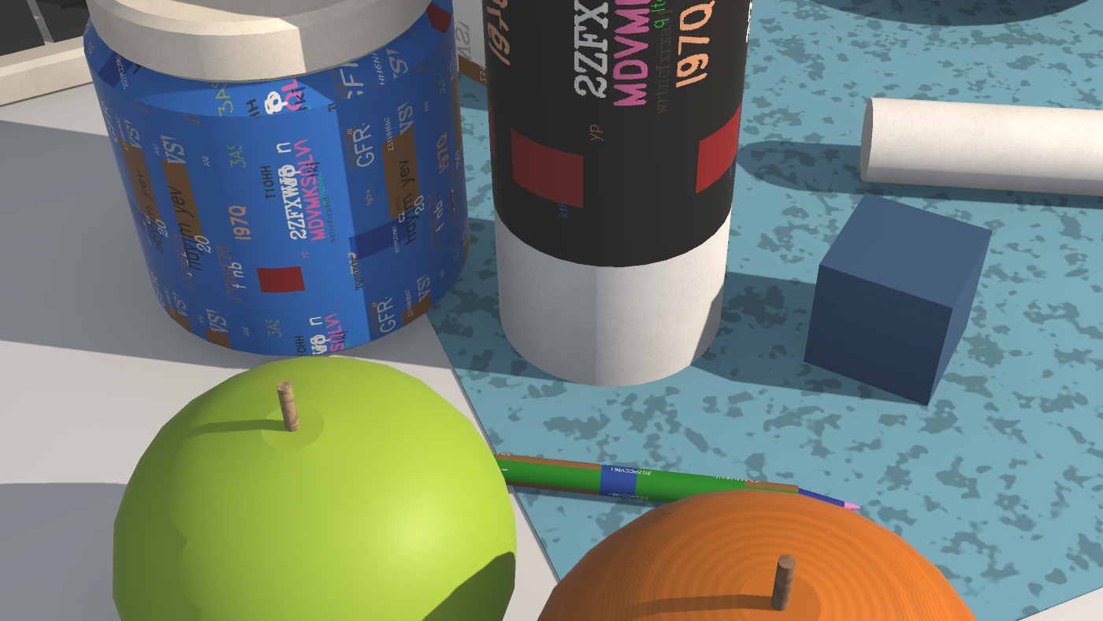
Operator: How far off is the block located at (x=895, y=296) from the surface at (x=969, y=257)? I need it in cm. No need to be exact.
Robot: 2
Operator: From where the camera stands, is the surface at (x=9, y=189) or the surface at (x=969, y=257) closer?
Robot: surface at (x=969, y=257)
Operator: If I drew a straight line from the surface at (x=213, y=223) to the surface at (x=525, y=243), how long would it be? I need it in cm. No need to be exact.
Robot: 7
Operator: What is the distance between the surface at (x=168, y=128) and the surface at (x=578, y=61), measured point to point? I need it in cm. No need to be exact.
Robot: 9
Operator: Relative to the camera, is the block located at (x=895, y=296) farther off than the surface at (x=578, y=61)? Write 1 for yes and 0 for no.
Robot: 1
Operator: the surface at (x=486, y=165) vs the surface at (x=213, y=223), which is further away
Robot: surface at (x=486, y=165)
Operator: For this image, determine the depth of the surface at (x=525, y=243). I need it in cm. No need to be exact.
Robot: 31
